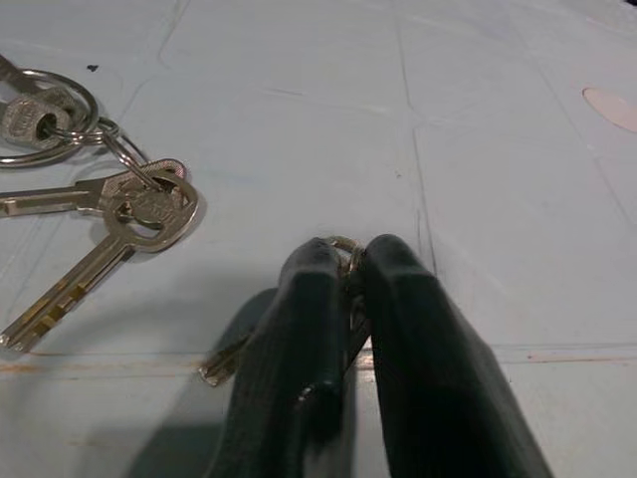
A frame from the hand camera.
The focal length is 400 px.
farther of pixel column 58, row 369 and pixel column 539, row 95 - pixel column 539, row 95
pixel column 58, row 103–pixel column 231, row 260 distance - 0.073 metres
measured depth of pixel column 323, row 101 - 0.164 metres
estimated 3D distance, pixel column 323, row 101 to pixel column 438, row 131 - 0.052 metres
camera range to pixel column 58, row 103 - 0.121 metres
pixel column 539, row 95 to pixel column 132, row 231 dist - 0.233 metres
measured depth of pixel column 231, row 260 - 0.107 metres
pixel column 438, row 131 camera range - 0.175 metres
